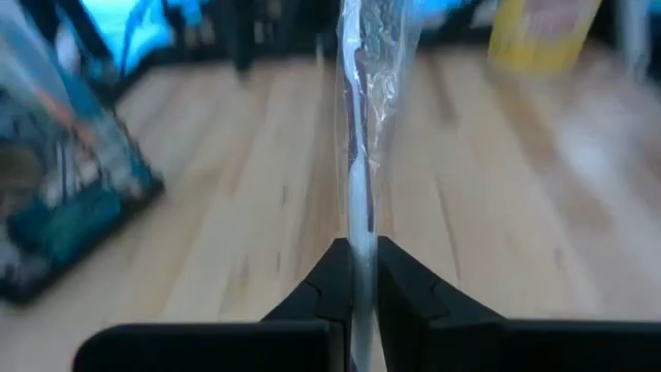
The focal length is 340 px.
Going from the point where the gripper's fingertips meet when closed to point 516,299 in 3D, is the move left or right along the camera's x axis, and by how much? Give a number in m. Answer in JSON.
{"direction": "right", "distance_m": 0.117}

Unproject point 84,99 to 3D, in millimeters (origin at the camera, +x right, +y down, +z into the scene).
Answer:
(-201, -73, 268)

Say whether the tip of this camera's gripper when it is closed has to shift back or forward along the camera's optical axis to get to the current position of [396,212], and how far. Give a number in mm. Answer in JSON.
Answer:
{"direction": "forward", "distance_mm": 185}

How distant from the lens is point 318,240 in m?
0.28

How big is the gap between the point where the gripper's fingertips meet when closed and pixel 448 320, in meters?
0.05

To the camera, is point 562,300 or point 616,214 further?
point 616,214

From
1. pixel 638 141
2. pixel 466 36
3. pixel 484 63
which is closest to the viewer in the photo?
pixel 638 141

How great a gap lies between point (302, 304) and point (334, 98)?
0.41 metres

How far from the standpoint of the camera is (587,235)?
0.26 m

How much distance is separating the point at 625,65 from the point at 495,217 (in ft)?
1.13

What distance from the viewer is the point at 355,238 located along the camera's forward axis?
97 millimetres

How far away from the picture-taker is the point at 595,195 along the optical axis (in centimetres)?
28.5

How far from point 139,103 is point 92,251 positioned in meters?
0.28

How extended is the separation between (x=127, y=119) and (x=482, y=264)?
1.567 feet

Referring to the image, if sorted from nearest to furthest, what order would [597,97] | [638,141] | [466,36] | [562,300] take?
[562,300] → [638,141] → [597,97] → [466,36]

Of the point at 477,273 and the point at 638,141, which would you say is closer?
the point at 477,273

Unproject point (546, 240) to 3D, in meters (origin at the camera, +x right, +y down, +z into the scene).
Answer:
(0.167, 0.040, 0.259)

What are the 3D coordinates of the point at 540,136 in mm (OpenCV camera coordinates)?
(217, -55, 347)

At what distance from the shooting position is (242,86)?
0.50m

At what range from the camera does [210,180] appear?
352mm

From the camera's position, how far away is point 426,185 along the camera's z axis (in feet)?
1.03

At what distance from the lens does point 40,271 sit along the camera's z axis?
26.5cm

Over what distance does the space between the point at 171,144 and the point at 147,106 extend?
126 millimetres

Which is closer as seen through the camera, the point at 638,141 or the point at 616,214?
the point at 616,214

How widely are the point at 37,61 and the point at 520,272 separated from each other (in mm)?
388

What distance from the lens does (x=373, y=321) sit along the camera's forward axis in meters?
0.09

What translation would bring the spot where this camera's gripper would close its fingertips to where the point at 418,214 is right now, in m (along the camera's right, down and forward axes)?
(0.065, 0.003, 0.180)
